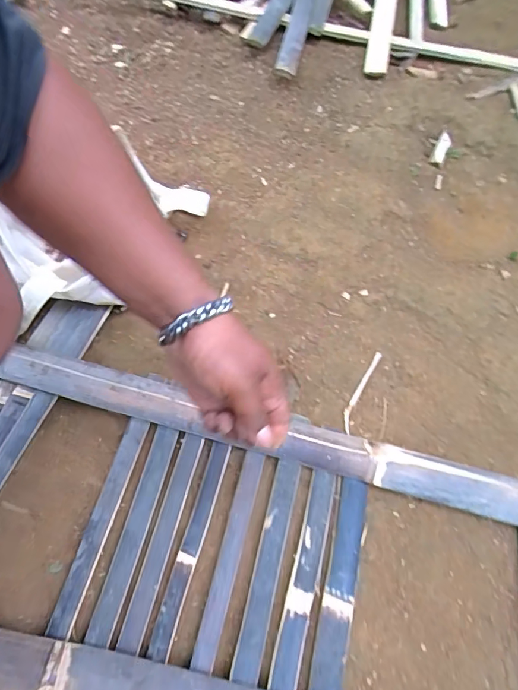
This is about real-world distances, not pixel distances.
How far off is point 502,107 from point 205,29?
600mm

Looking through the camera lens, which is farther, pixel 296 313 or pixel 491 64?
pixel 491 64

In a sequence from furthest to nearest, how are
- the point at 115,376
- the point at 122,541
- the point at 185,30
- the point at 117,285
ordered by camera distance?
the point at 185,30 → the point at 115,376 → the point at 122,541 → the point at 117,285

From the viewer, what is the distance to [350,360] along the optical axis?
24.81 inches

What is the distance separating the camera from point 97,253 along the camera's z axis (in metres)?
0.316

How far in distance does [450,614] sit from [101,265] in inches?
20.07

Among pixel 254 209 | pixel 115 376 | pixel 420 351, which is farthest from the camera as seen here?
pixel 254 209

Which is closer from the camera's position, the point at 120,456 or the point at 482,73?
the point at 120,456

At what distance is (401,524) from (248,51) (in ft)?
2.834

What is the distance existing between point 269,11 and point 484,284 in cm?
68.7

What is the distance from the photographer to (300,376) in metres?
0.609

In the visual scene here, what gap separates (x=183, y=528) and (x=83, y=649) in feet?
0.469

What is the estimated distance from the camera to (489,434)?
591 mm

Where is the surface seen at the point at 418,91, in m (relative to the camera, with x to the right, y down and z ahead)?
(0.295, -0.468, 0.834)

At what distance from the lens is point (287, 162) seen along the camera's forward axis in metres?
0.781

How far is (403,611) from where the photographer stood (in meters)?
0.495

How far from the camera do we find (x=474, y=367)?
2.076 ft

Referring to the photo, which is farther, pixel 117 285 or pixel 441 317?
pixel 441 317

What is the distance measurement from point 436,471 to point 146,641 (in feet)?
1.218

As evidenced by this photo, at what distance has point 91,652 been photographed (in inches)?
17.36

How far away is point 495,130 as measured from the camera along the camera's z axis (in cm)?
83.6

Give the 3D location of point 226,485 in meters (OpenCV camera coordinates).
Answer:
(-0.040, 0.169, 0.543)

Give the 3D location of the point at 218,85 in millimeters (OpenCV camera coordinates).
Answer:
(-74, -474, 826)
